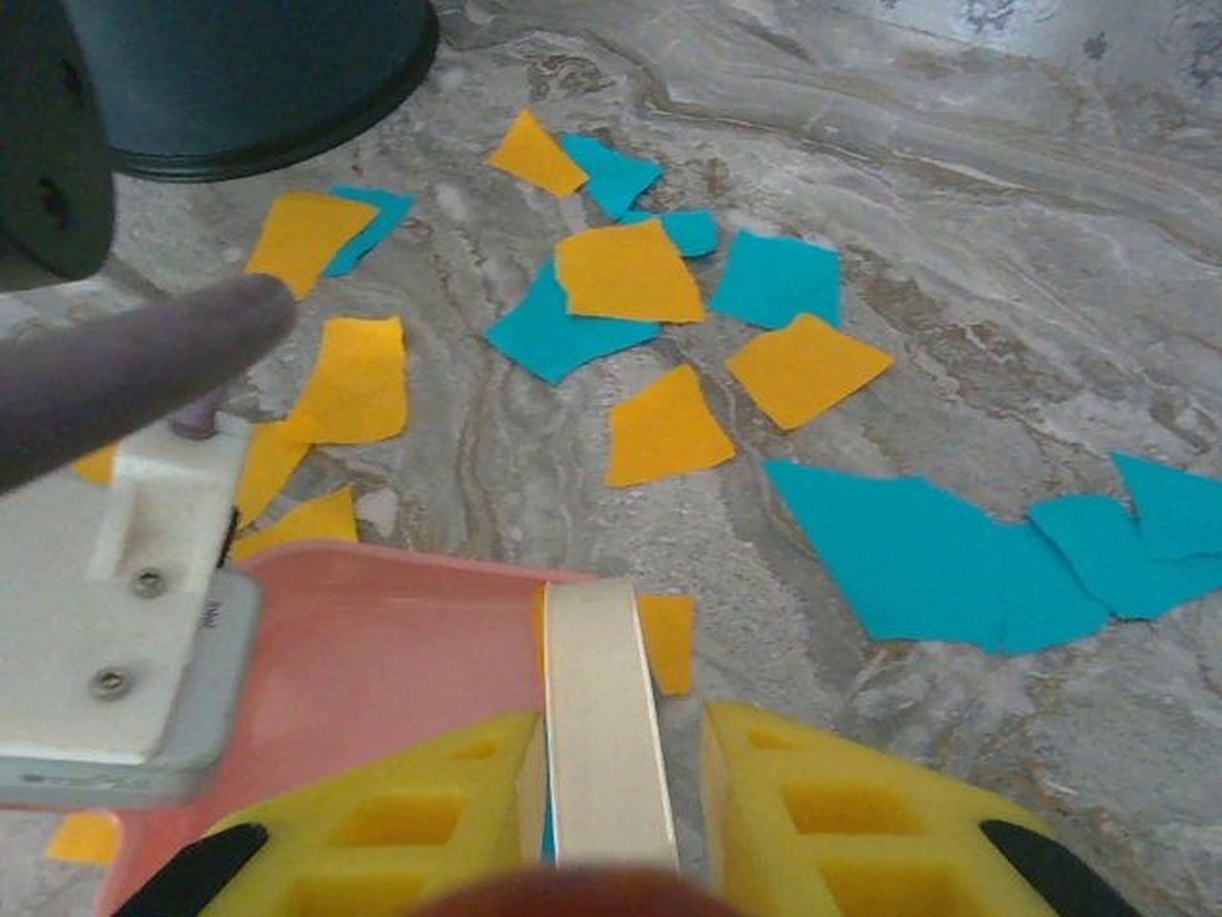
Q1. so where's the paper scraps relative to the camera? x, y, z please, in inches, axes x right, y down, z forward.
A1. (0.3, -3.4, 13.7)

